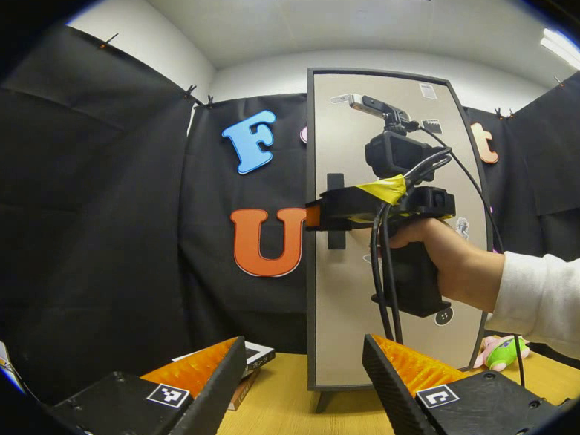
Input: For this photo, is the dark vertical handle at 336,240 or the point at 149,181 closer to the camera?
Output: The dark vertical handle at 336,240.
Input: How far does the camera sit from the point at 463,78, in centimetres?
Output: 111.9cm.
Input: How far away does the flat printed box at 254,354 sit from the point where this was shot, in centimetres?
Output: 55.5cm.
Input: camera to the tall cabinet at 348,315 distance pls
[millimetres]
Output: 386mm.
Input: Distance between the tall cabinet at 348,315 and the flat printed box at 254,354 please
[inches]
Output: 13.9in.
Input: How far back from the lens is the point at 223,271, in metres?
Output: 0.896m.
